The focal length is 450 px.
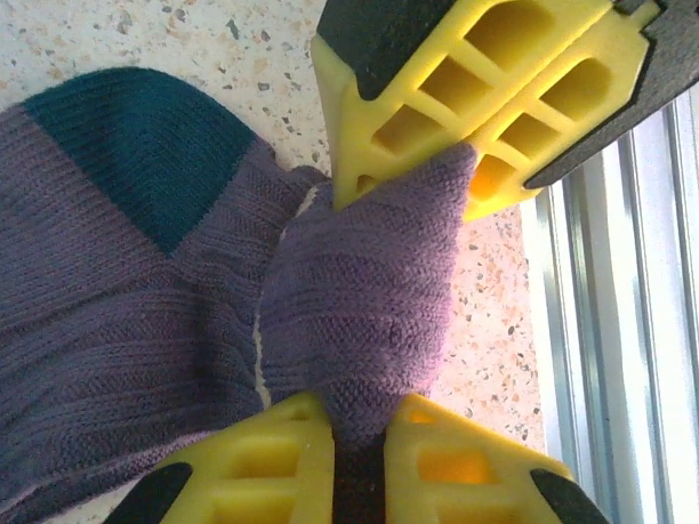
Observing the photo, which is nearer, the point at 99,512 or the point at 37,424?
the point at 37,424

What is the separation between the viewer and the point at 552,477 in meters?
0.060

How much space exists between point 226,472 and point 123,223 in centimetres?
6.6

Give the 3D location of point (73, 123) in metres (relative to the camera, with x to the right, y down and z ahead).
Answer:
(-0.063, -0.032, 0.101)

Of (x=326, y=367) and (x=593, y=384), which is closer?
(x=326, y=367)

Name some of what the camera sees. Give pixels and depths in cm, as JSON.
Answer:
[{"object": "navy sock", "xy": [353, 305], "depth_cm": 7.8}]

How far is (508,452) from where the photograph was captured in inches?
2.60

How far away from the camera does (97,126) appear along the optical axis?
104 millimetres

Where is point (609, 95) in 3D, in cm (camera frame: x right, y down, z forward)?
(4.6, -3.0, 7.8)

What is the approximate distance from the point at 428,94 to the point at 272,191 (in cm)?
5.3

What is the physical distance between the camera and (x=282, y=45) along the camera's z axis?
0.133 metres

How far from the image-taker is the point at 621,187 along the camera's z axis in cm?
18.3

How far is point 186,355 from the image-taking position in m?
0.106

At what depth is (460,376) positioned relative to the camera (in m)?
0.154

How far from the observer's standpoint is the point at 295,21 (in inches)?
5.29

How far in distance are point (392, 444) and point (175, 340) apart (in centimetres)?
6.0

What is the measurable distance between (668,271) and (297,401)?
0.621 feet

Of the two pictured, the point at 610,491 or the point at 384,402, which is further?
the point at 610,491
